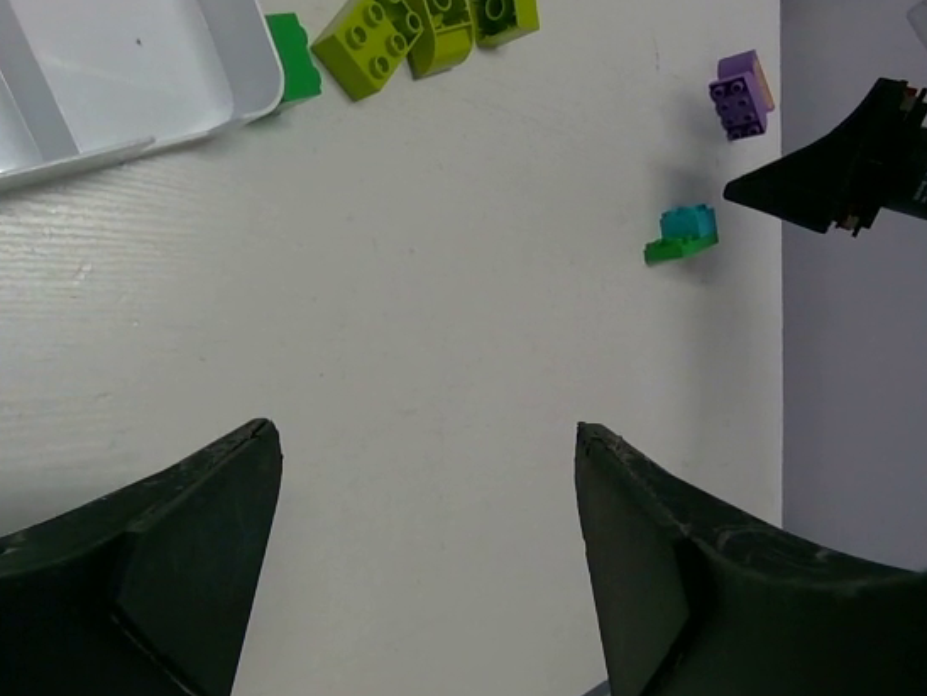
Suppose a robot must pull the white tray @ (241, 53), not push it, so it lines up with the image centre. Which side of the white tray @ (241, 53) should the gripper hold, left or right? Right.
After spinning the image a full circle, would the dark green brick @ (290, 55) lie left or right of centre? Left.
